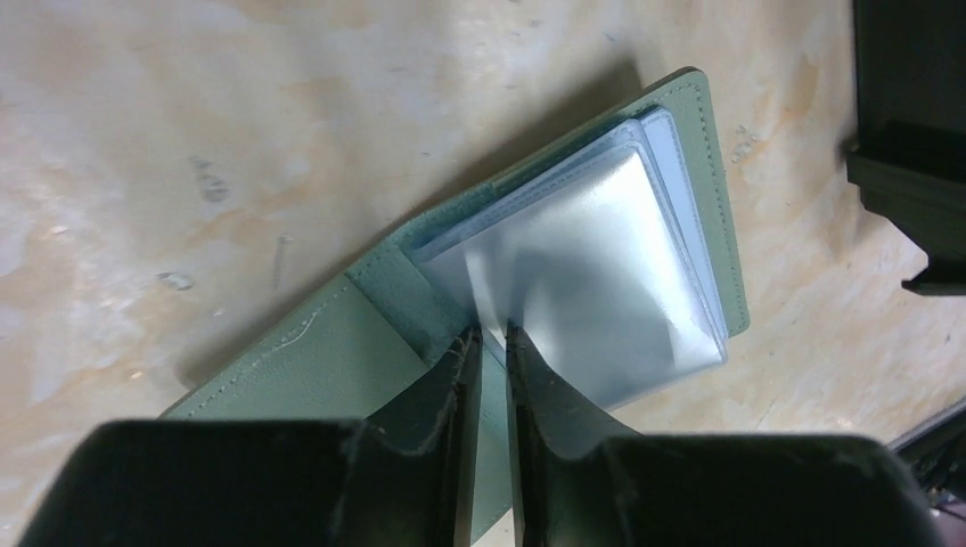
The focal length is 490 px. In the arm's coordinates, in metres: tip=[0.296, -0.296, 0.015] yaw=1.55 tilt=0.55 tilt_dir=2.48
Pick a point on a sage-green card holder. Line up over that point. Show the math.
Sage-green card holder: pixel (350, 348)
Where the gripper would land: (491, 337)
Offset right in the picture ≈ -0.041 m
Offset up in the picture ≈ 0.007 m, after correcting for the viewing angle (in raw pixels, the point is below the landing spot)
Picture right, in the arm's axes = (cos(yaw), sin(yaw)) = (cos(1.55), sin(1.55)) = (0.021, 1.000)
Picture up, in the arm's axes = (-sin(yaw), cos(yaw)) = (-1.000, 0.021)
Move = offset right × picture right + offset up × picture up = -0.041 × (0.021, 1.000) + 0.007 × (-1.000, 0.021) = (-0.008, -0.041) m
Goal = tip + move = (0.296, -0.296) + (-0.008, -0.041) = (0.288, -0.337) m
Length of the move = √((-0.008)² + (-0.041)²) = 0.042 m
Already lined up (within 0.02 m)? 0.042 ≥ 0.02, so no
